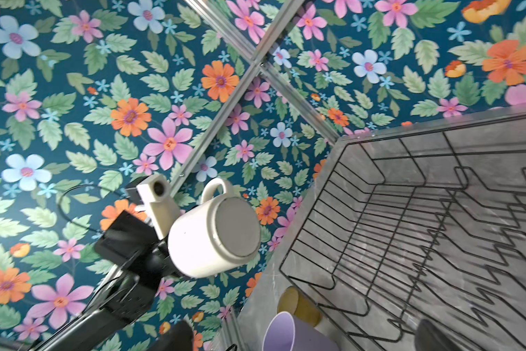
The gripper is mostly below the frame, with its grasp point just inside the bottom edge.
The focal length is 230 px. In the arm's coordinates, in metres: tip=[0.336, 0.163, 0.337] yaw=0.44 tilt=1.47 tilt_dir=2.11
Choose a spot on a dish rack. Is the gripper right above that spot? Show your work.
Dish rack: pixel (459, 227)
Going straight down, the gripper lands: below the picture
Error right in the picture ~ 0.075 m
Error up in the picture ~ 0.246 m
Picture right, in the arm's axes = (cos(yaw), sin(yaw)) = (cos(0.44), sin(0.44)) = (0.905, 0.426)
Picture up, in the arm's axes = (-sin(yaw), cos(yaw)) = (-0.426, 0.905)
Move = error right * picture right + error up * picture up = 0.075 * (0.905, 0.426) + 0.246 * (-0.426, 0.905) = (-0.037, 0.255) m
Goal = tip + move = (0.336, 0.163) + (-0.037, 0.255) = (0.299, 0.418) m
Distance to move = sqrt((-0.037)**2 + 0.255**2) = 0.258 m
Lined up (within 0.02 m)? 0.258 >= 0.02, so no
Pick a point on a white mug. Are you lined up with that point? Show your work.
White mug: pixel (215, 234)
Going straight down, the gripper lands: below the picture
Error right in the picture ~ -0.114 m
Error up in the picture ~ 0.133 m
Picture right, in the arm's axes = (cos(yaw), sin(yaw)) = (cos(0.44), sin(0.44)) = (0.905, 0.426)
Picture up, in the arm's axes = (-sin(yaw), cos(yaw)) = (-0.426, 0.905)
Move = error right * picture right + error up * picture up = -0.114 * (0.905, 0.426) + 0.133 * (-0.426, 0.905) = (-0.160, 0.072) m
Goal = tip + move = (0.336, 0.163) + (-0.160, 0.072) = (0.176, 0.235) m
Distance to move = sqrt((-0.160)**2 + 0.072**2) = 0.175 m
Lined up (within 0.02 m)? 0.175 >= 0.02, so no
